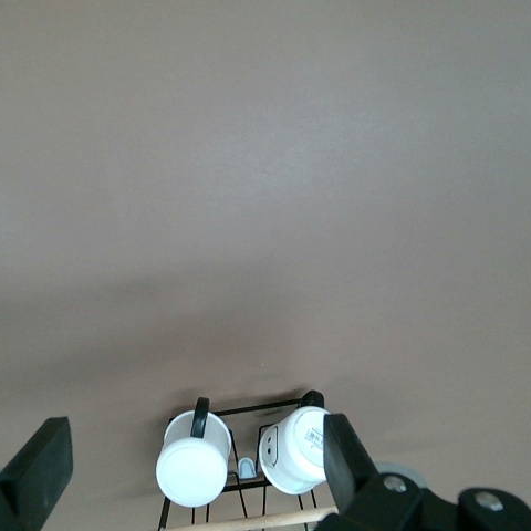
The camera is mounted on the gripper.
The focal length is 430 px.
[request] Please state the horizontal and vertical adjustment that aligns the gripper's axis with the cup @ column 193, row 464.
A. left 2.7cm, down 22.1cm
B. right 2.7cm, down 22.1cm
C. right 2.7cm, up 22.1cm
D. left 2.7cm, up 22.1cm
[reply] A
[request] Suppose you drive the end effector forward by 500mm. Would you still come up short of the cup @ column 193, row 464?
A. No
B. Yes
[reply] A
